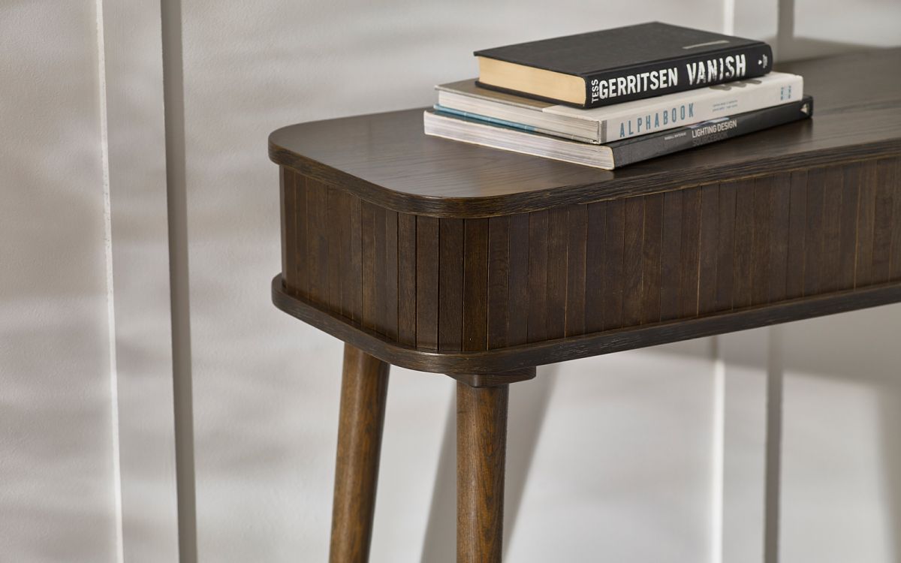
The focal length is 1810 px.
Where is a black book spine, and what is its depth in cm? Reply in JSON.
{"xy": [708, 131], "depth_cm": 169.2}
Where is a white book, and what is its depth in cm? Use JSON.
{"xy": [619, 112], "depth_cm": 163.7}
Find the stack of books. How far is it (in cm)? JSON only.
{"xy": [619, 95], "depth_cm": 166.2}
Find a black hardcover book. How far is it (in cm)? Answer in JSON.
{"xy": [618, 147], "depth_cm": 161.8}
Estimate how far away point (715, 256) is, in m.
1.66
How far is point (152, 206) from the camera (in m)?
1.93
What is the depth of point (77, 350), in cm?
193.1
